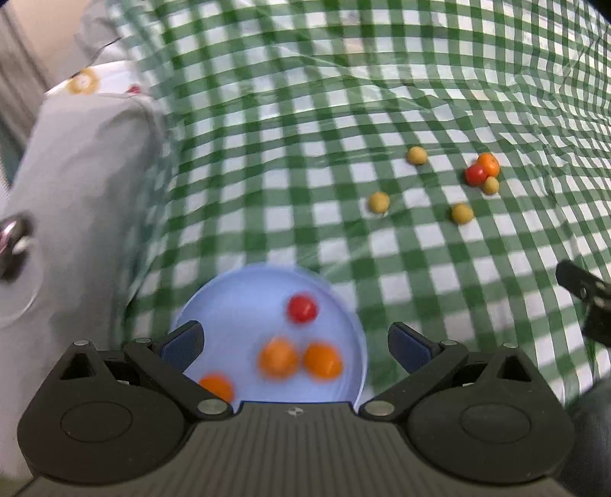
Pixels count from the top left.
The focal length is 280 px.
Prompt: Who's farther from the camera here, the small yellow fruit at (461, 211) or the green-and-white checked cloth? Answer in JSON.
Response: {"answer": "green-and-white checked cloth"}

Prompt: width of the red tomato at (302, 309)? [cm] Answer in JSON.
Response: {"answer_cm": 2.9}

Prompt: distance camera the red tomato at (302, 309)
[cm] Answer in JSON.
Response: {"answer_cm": 27.0}

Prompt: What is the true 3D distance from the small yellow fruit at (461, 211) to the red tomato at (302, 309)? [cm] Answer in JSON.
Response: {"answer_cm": 22.9}

